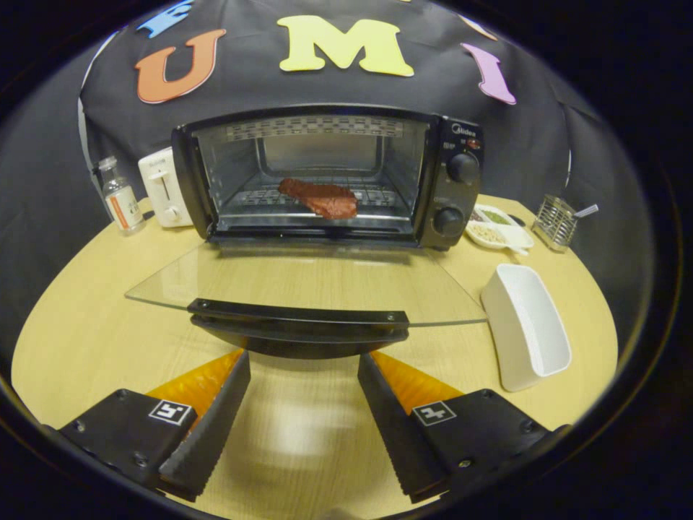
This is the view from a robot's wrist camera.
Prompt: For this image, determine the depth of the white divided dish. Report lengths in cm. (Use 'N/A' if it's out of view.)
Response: 35.7

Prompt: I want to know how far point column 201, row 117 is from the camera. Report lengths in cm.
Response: 42.3

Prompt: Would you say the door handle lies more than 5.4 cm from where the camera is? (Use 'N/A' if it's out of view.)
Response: Yep.

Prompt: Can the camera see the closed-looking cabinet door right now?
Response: Nope.

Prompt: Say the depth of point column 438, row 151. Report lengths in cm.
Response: 20.8

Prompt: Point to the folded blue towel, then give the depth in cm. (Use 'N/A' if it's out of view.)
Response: N/A

